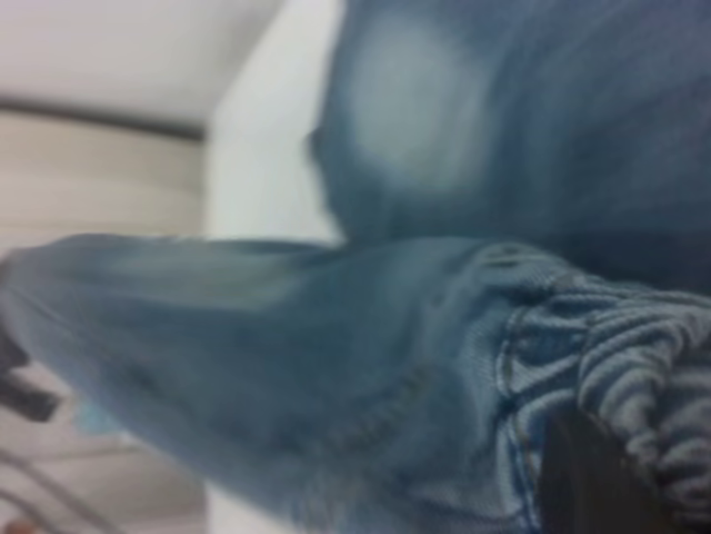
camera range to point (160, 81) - 38.6 inches.
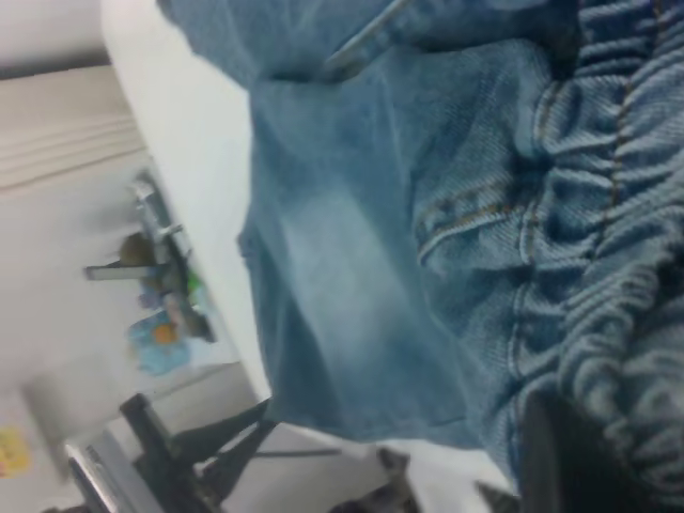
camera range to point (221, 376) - 142.7 inches.
